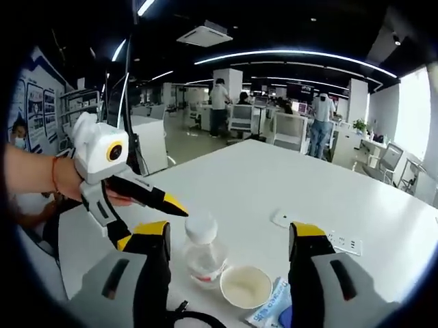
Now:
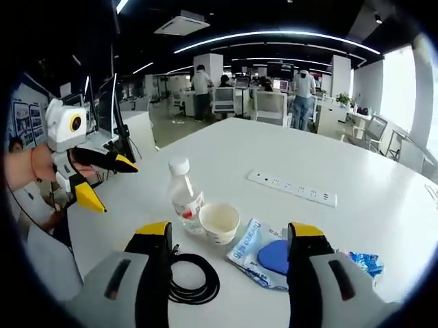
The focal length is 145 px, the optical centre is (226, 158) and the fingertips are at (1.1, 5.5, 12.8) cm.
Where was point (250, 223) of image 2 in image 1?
[276, 284]
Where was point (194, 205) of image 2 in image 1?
[216, 272]
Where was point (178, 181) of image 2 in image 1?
[200, 248]
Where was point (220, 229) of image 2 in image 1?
[243, 300]
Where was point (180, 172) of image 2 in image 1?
[206, 240]
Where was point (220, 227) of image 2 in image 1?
[244, 298]
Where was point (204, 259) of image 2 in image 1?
[216, 319]
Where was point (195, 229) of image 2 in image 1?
[210, 287]
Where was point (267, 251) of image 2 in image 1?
[291, 313]
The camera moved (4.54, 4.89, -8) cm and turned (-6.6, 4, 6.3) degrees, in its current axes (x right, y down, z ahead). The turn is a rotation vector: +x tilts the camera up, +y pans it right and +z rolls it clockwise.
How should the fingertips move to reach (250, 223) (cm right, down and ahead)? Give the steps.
Match in image 1: (276, 284)
Lens distortion: too large to triangulate
Estimated depth ~ 26.8 cm
Right of the camera ~ 4.7 cm
Down from the camera ~ 13.2 cm
From the fingertips = (right, down, depth) - fingertips = (4.7, 13.2, 26.8) - (1.1, 5.5, 12.8) = (3.6, 7.7, 14.0) cm
Between the fingers? no
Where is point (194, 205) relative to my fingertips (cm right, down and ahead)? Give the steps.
Match in image 1: (216, 272)
Lens distortion: too large to triangulate
Estimated depth ~ 23.1 cm
Right of the camera ~ -5.4 cm
Down from the camera ~ 7.9 cm
From the fingertips = (right, down, depth) - fingertips = (-5.4, 7.9, 23.1) - (1.1, 5.5, 12.8) = (-6.5, 2.4, 10.3) cm
Between the fingers? no
